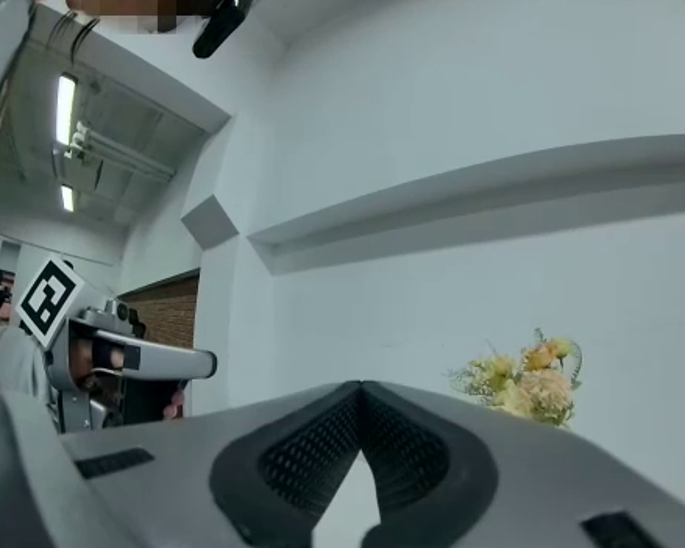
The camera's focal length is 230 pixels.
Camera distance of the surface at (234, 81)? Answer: 104.7 centimetres.
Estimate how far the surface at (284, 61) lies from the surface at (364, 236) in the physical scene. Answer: About 151.1 centimetres.
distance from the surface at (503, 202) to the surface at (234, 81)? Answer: It's about 147.5 centimetres.
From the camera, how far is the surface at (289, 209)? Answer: Its depth is about 85.5 centimetres.
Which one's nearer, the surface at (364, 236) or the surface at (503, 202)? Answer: I'd say the surface at (503, 202).
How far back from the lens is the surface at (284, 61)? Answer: It's roughly 128.7 centimetres from the lens.
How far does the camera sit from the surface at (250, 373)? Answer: Around 93.1 centimetres.
